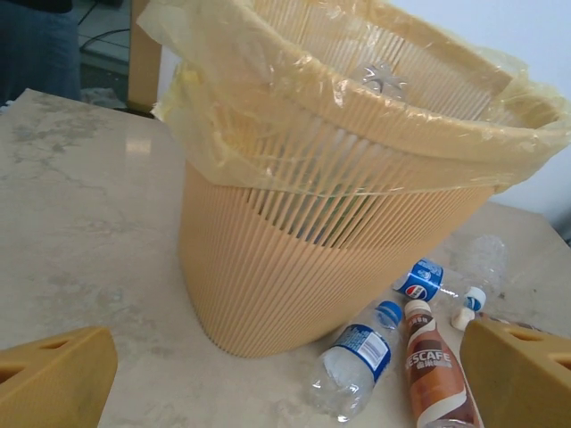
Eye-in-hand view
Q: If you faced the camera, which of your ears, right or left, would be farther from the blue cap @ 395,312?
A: right
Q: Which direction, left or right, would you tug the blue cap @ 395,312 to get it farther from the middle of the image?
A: right
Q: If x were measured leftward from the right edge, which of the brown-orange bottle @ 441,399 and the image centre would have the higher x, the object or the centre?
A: the centre
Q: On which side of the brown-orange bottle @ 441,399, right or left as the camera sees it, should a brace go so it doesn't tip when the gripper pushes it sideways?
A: right
